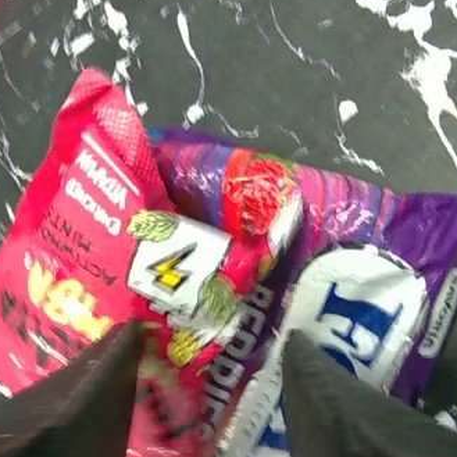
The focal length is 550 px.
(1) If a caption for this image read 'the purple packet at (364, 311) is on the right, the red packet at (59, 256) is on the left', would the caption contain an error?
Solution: no
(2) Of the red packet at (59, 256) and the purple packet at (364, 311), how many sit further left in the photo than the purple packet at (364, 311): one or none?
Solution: one
